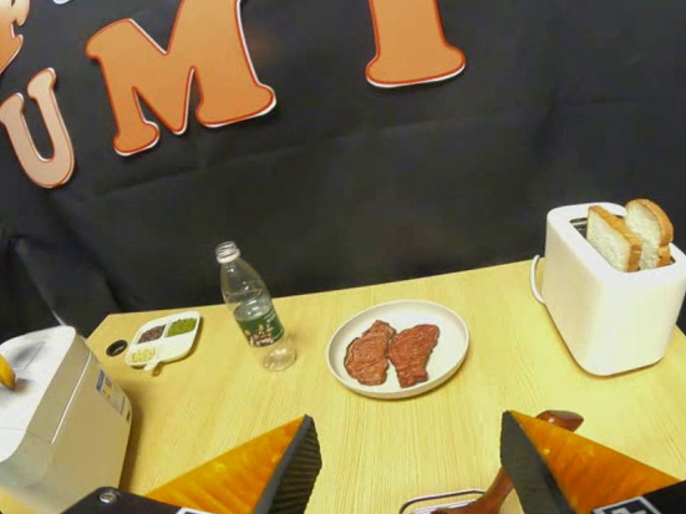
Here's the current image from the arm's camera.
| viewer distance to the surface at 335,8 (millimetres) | 519 |
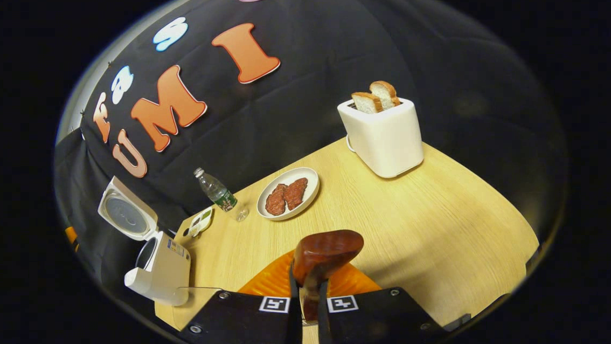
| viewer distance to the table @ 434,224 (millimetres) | 206 |
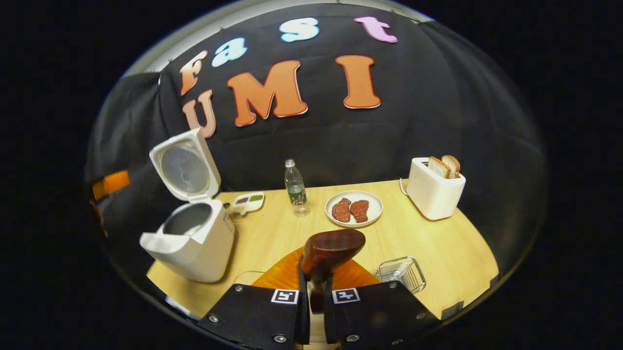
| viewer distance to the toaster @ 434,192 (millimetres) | 343 |
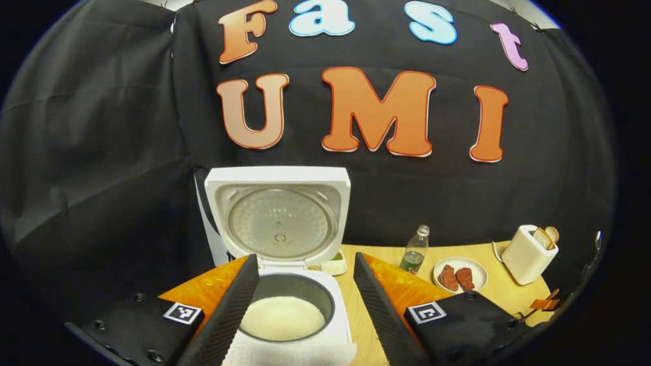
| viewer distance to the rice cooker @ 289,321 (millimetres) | 360 |
